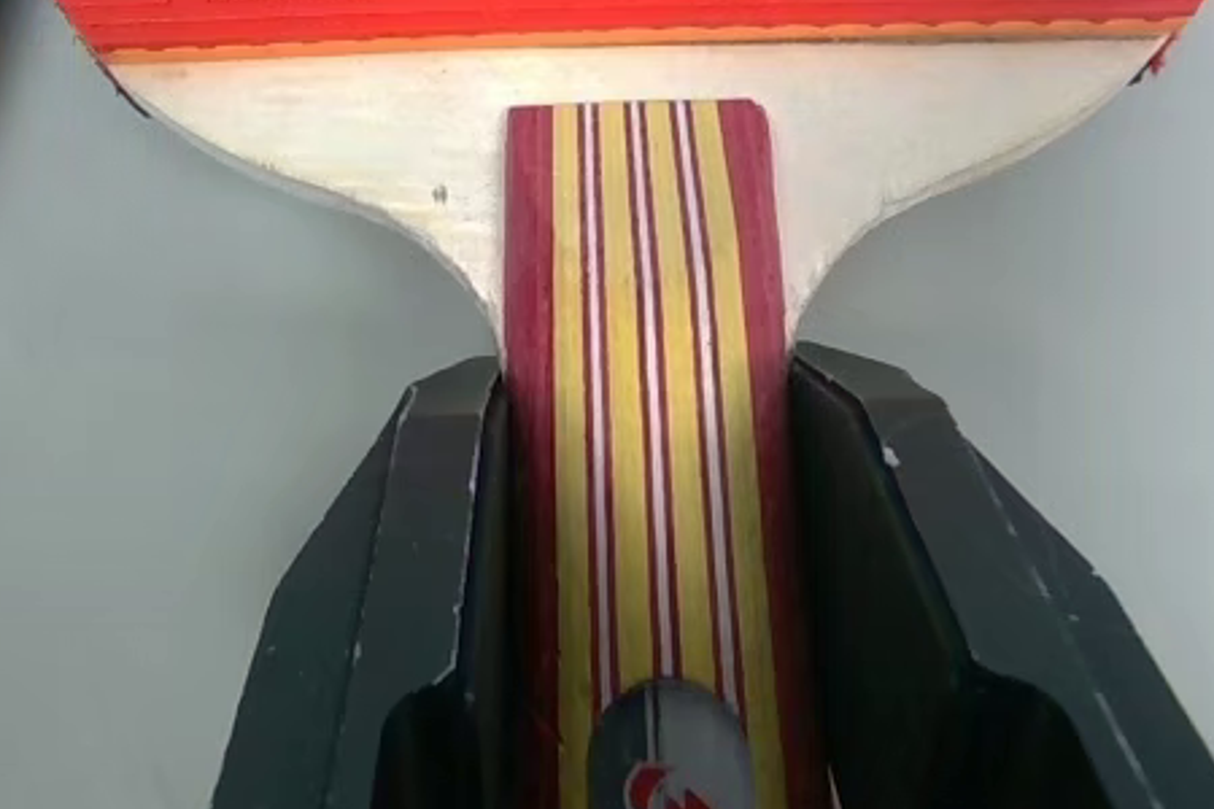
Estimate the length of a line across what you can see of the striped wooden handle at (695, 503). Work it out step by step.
True size ≈ 2.1 cm
Edges: (528, 513), (789, 498)
Size in the image = sqrt((789 - 528)^2 + (513 - 498)^2) = 261 px
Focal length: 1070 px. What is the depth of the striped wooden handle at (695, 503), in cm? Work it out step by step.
Depth = focal length * true size / size in the image = 1070 * 2.1 / 261 = 8.6 cm
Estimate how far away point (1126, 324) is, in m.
0.118
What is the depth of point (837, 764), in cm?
7.6
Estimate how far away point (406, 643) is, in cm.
6.1
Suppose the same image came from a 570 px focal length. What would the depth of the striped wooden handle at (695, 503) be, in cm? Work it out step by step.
Depth = focal length * true size / size in the image = 570 * 2.1 / 261 = 4.6 cm
